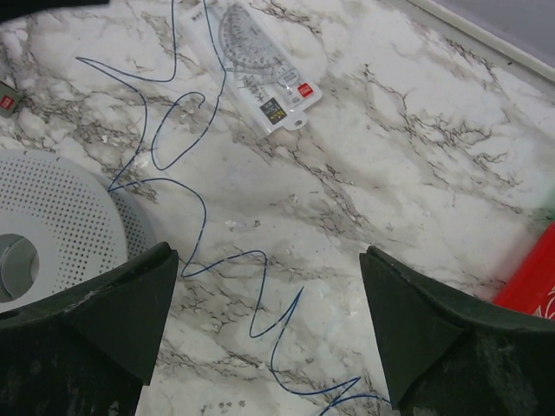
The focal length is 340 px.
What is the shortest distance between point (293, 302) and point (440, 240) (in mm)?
155

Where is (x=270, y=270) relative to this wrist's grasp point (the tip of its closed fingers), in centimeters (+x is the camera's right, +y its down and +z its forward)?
(-0.3, 3.9, 18.1)

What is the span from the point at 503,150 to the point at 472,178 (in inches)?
1.81

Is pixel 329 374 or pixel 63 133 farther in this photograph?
pixel 63 133

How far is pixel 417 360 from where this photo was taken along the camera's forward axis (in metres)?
0.089

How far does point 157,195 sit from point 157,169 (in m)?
0.028

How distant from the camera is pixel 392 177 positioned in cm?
34.3

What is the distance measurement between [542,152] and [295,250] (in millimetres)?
272

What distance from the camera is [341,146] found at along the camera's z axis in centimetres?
35.0

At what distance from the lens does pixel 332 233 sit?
33.5 centimetres

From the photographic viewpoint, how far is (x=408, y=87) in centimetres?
36.0

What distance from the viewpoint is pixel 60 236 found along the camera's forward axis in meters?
0.272

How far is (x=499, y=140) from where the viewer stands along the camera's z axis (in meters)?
0.347

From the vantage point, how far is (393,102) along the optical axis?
1.171 ft

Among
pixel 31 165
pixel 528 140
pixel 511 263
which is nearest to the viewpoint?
pixel 31 165

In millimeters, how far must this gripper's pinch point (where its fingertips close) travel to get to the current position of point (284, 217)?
190

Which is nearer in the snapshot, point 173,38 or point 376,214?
point 376,214

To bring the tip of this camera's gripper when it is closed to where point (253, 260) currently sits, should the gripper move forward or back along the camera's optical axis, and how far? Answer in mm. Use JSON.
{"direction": "forward", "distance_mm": 183}

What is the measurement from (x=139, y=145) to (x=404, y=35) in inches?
12.21

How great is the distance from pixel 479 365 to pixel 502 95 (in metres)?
0.387

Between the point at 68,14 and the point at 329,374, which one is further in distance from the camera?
the point at 68,14

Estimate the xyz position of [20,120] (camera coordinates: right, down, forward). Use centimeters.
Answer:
(-28.0, -9.7, 36.2)

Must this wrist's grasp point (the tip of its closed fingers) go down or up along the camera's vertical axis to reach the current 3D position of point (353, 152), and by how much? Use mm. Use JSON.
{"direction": "up", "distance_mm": 79}

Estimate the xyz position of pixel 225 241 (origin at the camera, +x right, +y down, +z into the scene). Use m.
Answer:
(-0.054, 0.030, 0.335)

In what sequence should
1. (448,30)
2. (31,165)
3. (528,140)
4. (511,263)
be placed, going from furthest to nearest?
(448,30) → (528,140) → (511,263) → (31,165)

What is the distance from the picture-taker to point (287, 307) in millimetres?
323

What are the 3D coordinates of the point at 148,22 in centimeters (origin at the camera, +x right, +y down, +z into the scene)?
(-14.8, -21.2, 38.0)
